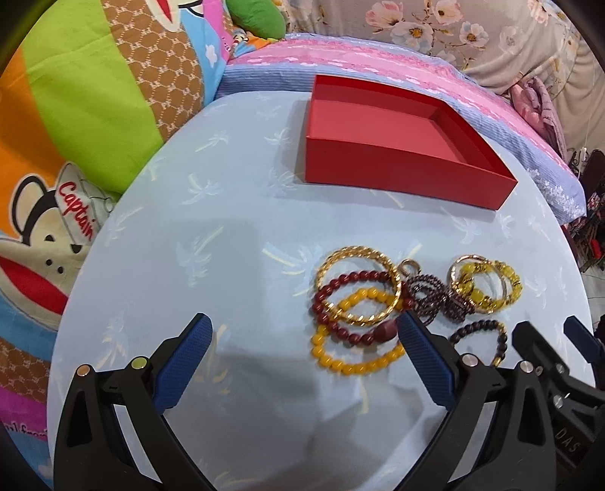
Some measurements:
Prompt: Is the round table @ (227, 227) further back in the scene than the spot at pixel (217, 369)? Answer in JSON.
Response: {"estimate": true}

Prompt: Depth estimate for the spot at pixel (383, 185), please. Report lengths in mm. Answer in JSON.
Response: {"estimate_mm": 209}

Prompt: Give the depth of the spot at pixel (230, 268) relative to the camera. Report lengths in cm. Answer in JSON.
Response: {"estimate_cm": 16.2}

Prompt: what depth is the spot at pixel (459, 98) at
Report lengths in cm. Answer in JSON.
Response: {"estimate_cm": 40.9}

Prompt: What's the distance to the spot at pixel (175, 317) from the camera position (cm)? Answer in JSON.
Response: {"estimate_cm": 13.8}

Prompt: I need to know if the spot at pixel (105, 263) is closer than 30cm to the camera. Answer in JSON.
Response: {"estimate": true}

